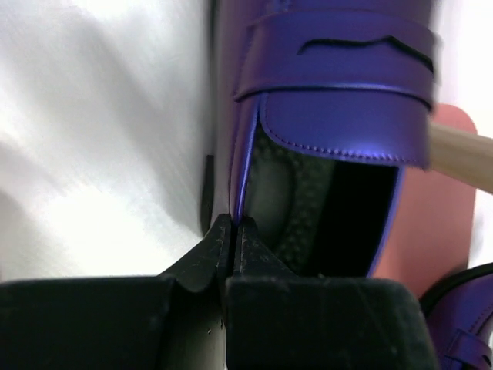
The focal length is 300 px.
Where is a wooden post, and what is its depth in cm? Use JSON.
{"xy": [462, 150], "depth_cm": 19.1}
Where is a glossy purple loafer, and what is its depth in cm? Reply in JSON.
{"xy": [339, 92], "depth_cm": 10.6}
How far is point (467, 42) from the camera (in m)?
0.258
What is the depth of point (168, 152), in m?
0.192
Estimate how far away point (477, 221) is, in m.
0.392
